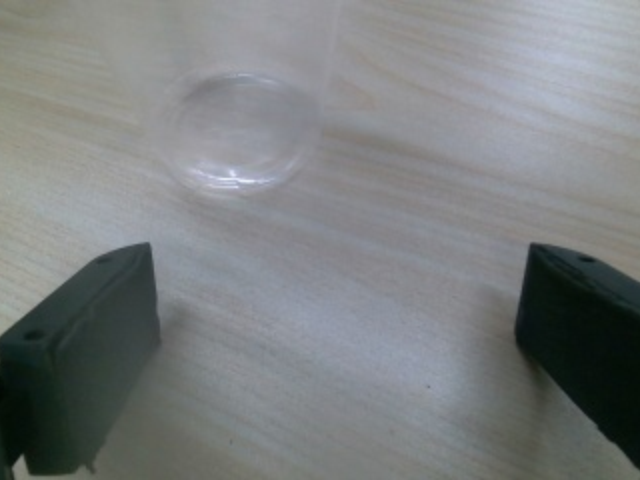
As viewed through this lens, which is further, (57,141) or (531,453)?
(57,141)

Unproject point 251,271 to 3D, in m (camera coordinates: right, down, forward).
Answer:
(-0.018, 0.008, 0.111)

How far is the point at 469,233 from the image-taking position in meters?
0.118

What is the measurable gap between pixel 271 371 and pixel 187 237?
42mm

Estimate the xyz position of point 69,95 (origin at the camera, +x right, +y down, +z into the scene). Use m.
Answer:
(-0.082, -0.047, 0.137)

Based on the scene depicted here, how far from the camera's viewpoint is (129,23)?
15.4cm

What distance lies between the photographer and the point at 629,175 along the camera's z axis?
0.129 m

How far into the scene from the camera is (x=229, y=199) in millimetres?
121

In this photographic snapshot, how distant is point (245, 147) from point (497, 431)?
9.7cm

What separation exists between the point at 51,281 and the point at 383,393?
0.284 feet

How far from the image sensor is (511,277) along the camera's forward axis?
0.370ft

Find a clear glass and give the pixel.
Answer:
(241, 125)

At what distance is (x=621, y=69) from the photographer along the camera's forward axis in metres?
0.150

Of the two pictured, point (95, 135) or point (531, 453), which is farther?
point (95, 135)

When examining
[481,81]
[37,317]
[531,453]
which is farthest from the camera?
[481,81]

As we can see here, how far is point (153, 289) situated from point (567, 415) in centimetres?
9.3

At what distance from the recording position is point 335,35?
0.153 m

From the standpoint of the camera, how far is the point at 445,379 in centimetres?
10.0
